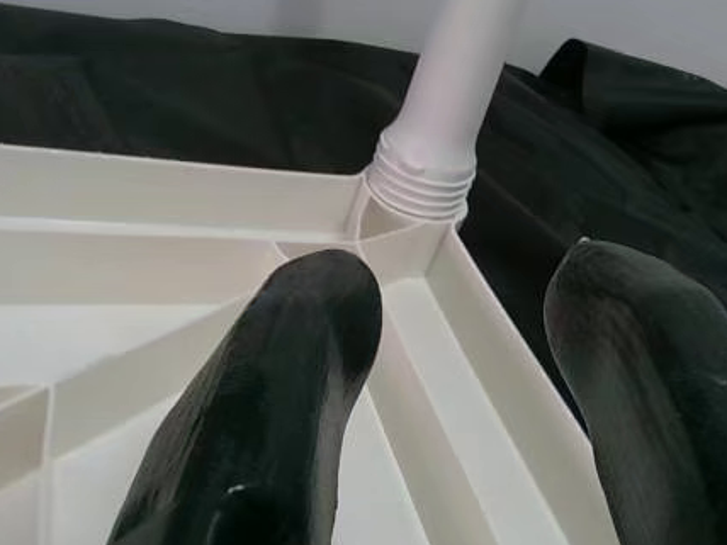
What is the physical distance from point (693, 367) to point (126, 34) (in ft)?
1.564

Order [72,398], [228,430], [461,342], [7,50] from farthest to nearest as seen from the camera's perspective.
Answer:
[7,50] → [461,342] → [72,398] → [228,430]

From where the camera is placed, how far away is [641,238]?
42.0 centimetres

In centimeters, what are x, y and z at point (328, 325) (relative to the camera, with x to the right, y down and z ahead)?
(-0.4, 0.6, 7.9)

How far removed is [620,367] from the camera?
75mm

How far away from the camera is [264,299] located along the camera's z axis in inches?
3.32

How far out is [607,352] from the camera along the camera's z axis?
78mm

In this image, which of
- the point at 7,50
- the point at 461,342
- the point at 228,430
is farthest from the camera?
the point at 7,50

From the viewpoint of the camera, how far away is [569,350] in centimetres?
9.0

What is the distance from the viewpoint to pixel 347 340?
3.24 inches

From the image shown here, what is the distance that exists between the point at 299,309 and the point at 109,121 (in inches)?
14.54

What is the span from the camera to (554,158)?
18.69 inches

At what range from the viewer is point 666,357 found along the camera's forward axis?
67mm

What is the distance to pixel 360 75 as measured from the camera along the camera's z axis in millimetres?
513

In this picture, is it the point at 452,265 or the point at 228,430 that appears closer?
the point at 228,430

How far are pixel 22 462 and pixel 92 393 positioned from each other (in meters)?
0.023

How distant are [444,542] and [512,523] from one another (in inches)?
0.87

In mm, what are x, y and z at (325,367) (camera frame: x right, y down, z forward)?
(-4, 10, 74)

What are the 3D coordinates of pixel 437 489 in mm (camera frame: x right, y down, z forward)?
(23, 66, 214)

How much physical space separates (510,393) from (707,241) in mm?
272

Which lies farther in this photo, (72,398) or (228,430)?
(72,398)

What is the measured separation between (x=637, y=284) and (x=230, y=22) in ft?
1.607
